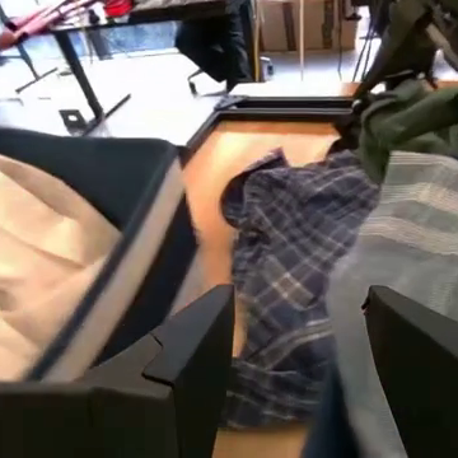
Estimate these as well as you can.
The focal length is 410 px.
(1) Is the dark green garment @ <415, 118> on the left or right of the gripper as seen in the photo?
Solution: right
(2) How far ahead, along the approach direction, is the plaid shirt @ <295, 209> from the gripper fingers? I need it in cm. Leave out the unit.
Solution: 40.1
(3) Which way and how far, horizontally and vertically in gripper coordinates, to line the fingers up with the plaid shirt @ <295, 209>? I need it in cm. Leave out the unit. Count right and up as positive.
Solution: (4.5, -9.4)
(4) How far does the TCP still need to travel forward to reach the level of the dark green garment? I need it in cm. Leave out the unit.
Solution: 31.9
